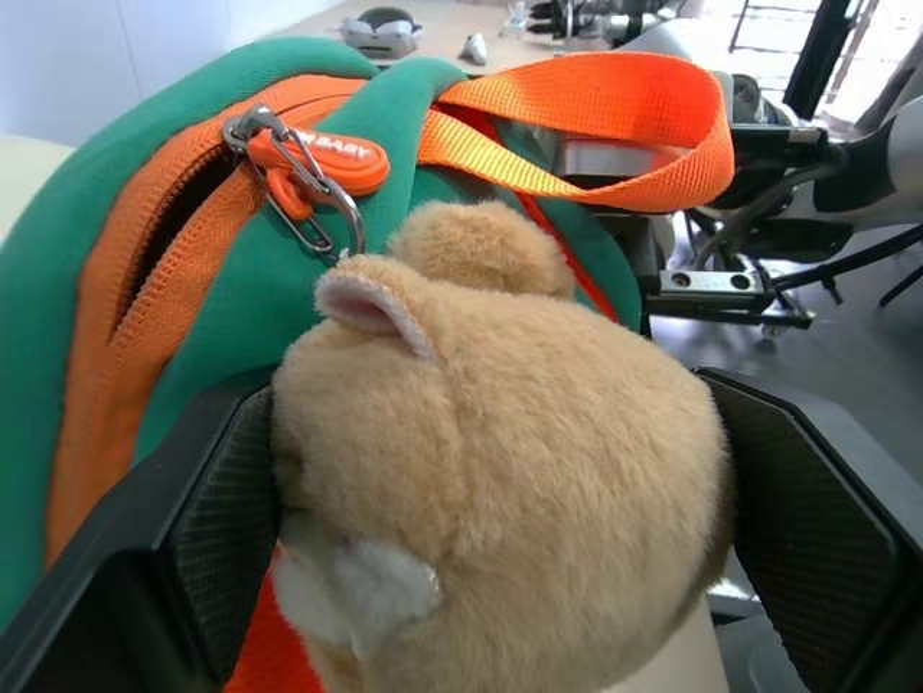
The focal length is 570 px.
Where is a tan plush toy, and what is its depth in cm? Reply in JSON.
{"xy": [505, 469], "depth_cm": 6.7}
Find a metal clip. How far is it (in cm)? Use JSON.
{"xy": [319, 186], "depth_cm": 10.0}
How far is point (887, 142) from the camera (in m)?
0.282
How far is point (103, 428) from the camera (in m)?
0.099
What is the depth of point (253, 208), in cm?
10.3
